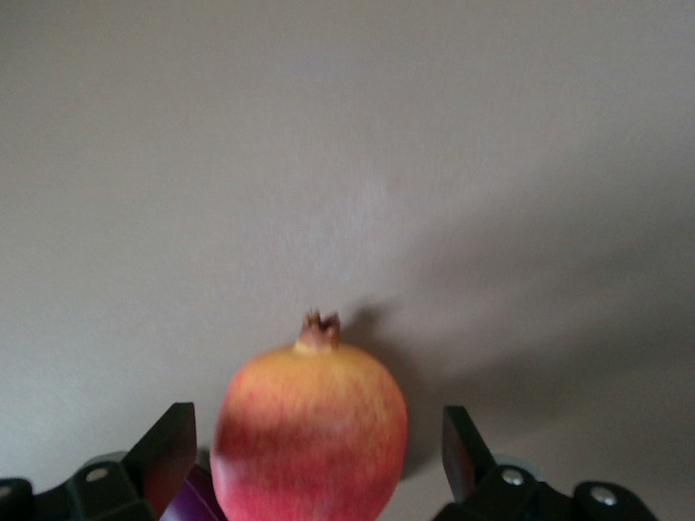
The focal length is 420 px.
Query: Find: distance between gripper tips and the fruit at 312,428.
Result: ~1.2 inches
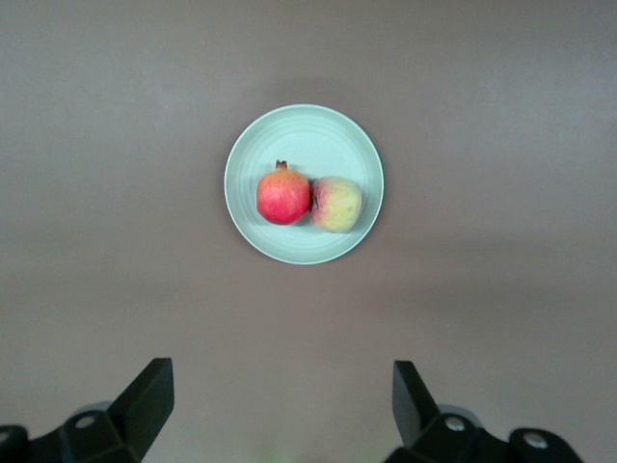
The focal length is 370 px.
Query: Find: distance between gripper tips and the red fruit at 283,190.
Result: ~13.5 inches
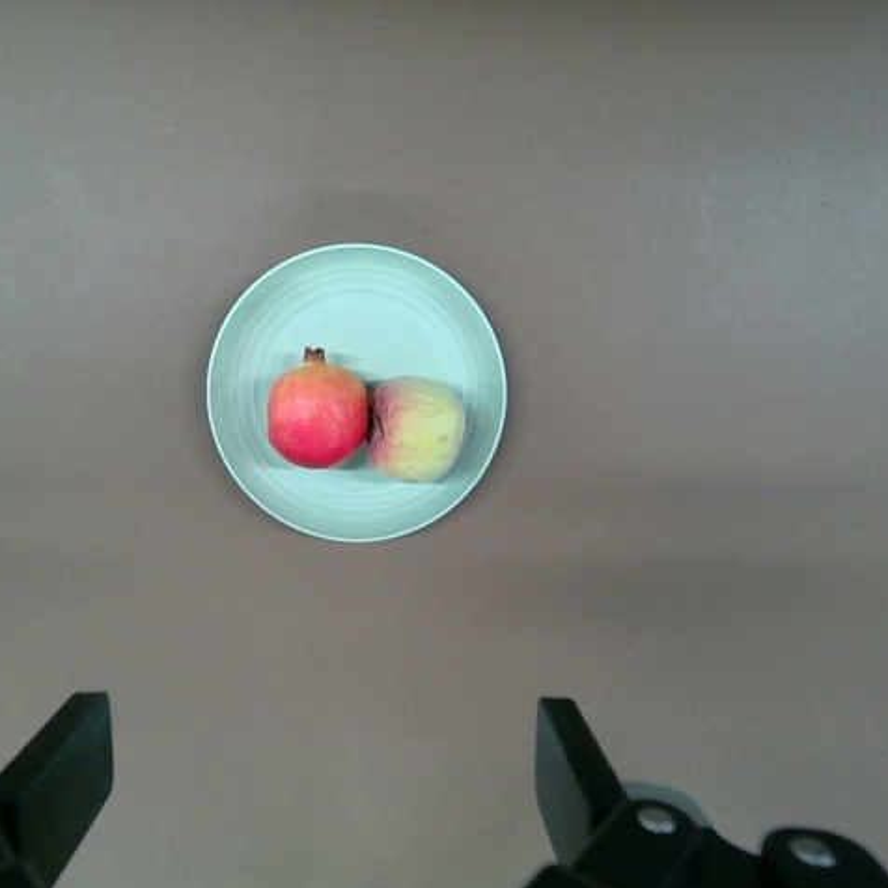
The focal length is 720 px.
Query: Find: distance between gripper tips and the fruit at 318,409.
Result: ~13.8 inches
